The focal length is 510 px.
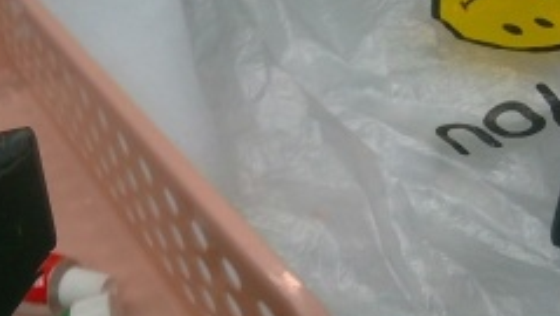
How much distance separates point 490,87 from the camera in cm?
28.2

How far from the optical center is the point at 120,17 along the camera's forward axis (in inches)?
13.54

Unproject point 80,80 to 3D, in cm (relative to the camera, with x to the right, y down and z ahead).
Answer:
(-6.7, -2.6, 17.1)

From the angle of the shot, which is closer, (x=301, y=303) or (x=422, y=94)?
(x=301, y=303)

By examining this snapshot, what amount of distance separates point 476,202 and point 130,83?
19.7 cm

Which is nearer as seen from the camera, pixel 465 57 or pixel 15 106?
pixel 15 106

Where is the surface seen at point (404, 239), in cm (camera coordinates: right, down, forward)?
(5.2, 3.5, 21.4)

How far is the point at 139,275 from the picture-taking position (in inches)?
7.95

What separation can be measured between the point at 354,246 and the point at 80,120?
0.401ft

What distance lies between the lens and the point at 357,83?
28.6 cm

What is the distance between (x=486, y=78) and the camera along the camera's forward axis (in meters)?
0.29

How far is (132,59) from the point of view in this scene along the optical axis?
0.31 meters

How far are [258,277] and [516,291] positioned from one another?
13.1 cm

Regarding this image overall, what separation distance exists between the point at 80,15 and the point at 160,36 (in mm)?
66

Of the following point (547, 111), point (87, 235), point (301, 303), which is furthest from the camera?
point (547, 111)

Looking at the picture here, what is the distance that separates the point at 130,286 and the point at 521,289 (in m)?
0.15

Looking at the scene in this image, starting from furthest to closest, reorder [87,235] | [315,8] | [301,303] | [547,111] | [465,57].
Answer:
[315,8] → [465,57] → [547,111] → [87,235] → [301,303]

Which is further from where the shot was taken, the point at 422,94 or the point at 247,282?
the point at 422,94

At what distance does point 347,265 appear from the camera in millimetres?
207

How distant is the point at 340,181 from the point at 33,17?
0.14 meters

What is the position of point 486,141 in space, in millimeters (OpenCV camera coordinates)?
(102, -8, 252)

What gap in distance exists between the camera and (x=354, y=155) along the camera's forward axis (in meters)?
0.25

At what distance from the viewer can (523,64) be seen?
0.29m
